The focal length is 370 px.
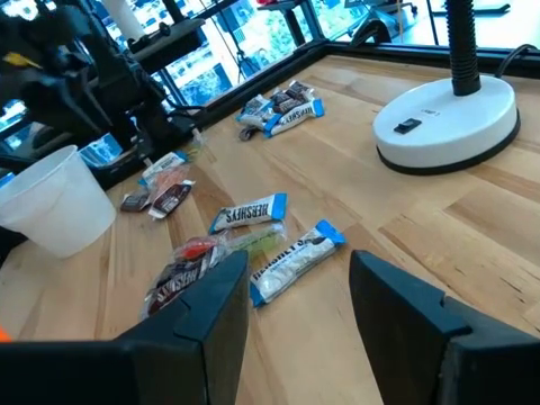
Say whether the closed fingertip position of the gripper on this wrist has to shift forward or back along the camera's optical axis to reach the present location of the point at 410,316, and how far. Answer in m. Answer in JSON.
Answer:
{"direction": "back", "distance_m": 0.039}

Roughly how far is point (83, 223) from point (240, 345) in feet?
1.684

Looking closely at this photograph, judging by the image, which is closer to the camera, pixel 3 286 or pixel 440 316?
pixel 440 316

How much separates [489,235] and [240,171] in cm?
32.2

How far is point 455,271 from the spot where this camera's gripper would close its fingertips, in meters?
0.175

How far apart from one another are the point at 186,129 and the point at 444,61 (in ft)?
1.465

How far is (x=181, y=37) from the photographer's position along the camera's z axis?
3.569 ft

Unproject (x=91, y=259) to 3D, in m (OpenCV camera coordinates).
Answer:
(-0.245, 0.078, 0.496)

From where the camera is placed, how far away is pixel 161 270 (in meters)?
0.397

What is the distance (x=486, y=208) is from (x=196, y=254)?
0.856ft

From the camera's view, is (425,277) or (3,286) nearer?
(425,277)

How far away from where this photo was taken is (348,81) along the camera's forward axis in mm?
584

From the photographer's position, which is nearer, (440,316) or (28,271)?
(440,316)

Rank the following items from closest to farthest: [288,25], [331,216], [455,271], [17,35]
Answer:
[455,271]
[331,216]
[17,35]
[288,25]

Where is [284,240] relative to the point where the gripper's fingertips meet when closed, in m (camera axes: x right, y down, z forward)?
(0.003, 0.016, 0.232)

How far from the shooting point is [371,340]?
89 mm

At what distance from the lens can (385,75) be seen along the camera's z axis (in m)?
0.535

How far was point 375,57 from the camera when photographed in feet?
2.007

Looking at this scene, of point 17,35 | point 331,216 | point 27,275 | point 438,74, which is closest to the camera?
point 331,216

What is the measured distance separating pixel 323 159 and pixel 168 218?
22.0cm

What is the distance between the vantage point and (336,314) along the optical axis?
25.5cm

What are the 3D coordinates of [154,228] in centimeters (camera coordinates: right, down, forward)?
(-15.3, 3.5, 48.3)

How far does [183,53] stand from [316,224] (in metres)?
0.959

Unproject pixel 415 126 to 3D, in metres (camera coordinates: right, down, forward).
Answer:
(0.135, -0.070, 0.337)

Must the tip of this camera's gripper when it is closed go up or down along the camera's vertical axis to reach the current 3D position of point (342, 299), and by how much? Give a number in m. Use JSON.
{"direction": "down", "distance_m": 0.051}

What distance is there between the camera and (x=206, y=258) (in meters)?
0.344

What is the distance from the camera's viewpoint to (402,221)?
297mm
